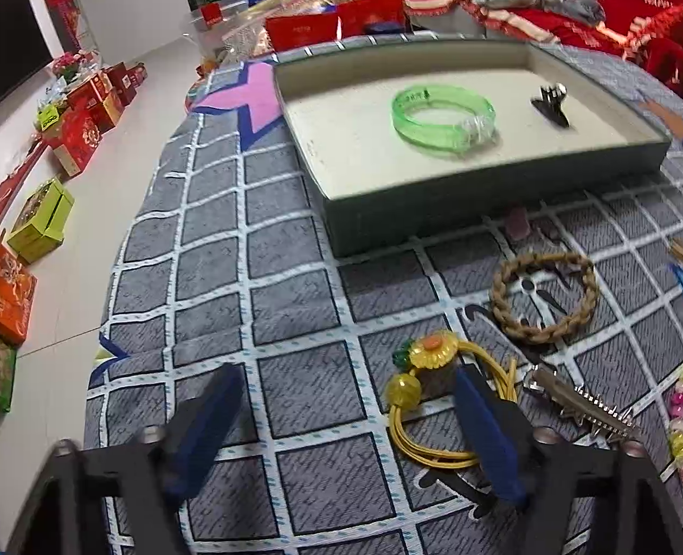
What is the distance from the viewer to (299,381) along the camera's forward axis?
0.129m

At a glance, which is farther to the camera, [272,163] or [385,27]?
[385,27]

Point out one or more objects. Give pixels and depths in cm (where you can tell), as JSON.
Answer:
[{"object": "black clip", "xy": [550, 102], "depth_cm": 20.6}, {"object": "braided ring", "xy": [541, 298]}, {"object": "metal toothed clip", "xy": [582, 406], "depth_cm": 9.9}, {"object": "green bangle", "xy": [443, 120]}, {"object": "grey-green tray", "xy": [484, 203], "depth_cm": 15.6}, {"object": "red sofa", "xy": [614, 5]}]

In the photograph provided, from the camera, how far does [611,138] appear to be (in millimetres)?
203

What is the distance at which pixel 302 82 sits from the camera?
266 millimetres

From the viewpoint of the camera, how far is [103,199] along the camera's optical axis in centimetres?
124.8

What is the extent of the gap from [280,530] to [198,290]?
0.119 metres

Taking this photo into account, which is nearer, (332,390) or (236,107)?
(332,390)

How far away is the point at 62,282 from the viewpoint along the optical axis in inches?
38.67

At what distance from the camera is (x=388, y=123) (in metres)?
0.226

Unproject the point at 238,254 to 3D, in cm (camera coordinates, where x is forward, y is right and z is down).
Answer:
(17.2, -5.5, -1.2)

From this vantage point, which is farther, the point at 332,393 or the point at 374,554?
the point at 332,393

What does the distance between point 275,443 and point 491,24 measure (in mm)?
1693

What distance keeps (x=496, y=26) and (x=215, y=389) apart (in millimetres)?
1659

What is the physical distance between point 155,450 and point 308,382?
71 millimetres

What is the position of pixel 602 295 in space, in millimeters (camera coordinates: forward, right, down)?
(130, 130, 9)

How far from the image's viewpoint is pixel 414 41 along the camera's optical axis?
0.262 metres

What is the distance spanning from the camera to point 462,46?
0.268 meters
